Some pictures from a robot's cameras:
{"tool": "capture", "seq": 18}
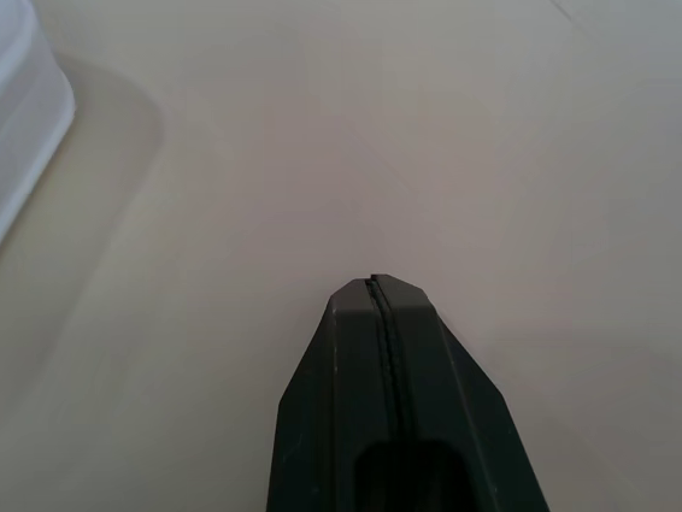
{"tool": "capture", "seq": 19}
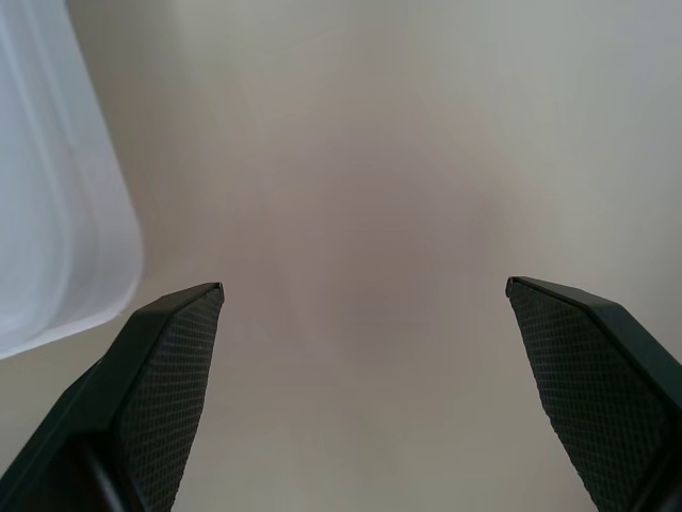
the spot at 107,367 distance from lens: 6 cm
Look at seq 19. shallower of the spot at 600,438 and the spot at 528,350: the spot at 600,438
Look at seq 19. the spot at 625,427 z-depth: 6 cm
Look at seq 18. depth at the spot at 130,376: 9 cm
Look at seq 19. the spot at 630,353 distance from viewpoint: 6 cm
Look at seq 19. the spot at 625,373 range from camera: 6 cm
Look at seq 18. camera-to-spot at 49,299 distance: 9 cm
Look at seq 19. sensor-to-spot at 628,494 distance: 6 cm
